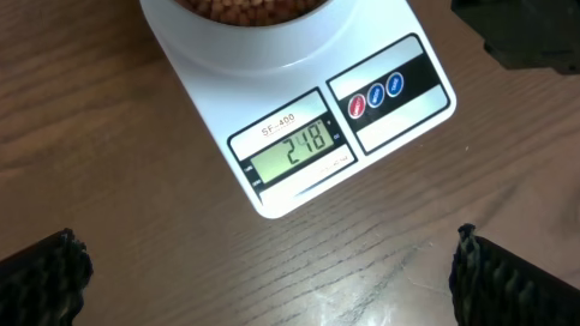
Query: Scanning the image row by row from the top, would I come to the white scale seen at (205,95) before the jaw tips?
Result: yes
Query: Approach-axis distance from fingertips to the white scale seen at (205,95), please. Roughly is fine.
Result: 15 centimeters
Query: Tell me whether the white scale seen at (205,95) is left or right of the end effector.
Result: left
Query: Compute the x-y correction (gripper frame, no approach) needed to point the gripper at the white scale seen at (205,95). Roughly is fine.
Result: 4 centimeters to the left; 2 centimeters down
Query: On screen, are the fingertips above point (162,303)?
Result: yes
